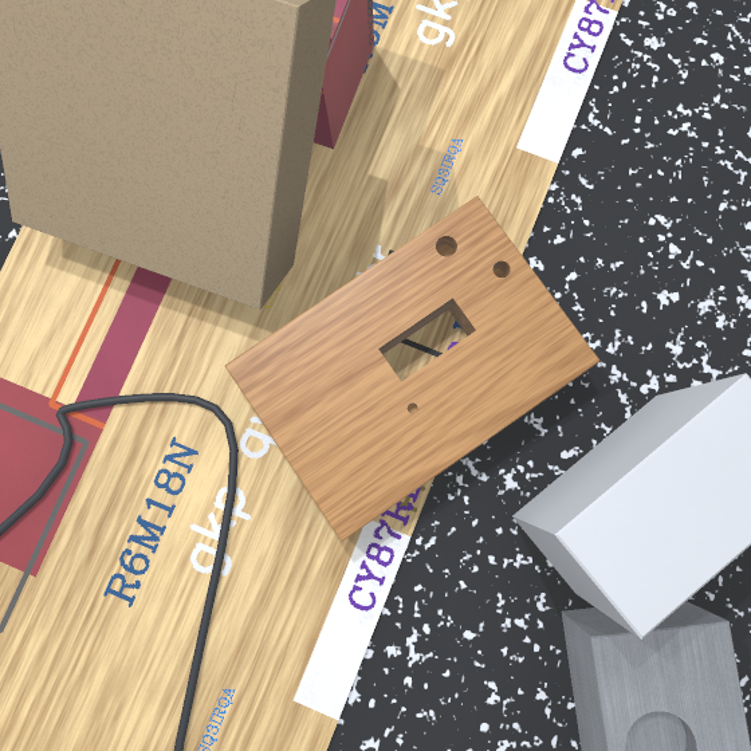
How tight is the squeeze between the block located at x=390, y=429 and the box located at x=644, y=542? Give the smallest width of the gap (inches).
1 inch

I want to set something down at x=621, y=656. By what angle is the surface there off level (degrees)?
0°

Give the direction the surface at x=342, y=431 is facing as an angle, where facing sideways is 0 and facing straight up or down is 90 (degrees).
90°

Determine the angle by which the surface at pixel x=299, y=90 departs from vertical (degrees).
0°

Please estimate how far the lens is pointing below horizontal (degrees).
83°

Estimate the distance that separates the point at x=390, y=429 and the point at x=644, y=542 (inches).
4 inches

